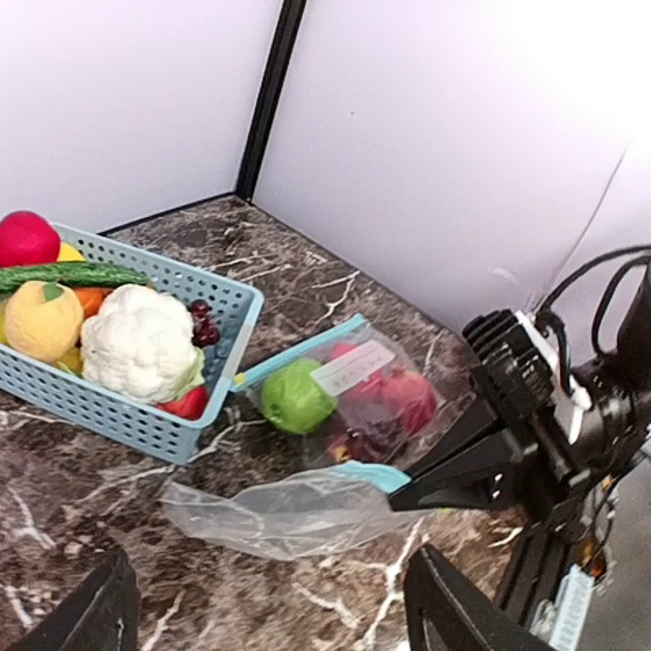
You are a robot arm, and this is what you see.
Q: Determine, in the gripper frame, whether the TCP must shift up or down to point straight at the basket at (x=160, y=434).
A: Move down.
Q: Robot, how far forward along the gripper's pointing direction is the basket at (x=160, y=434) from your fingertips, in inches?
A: I'd say 10.3 inches.
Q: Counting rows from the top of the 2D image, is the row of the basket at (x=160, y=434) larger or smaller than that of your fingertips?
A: The row number is smaller for the basket at (x=160, y=434).
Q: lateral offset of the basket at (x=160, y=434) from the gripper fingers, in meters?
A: Looks like 0.094 meters to the left.
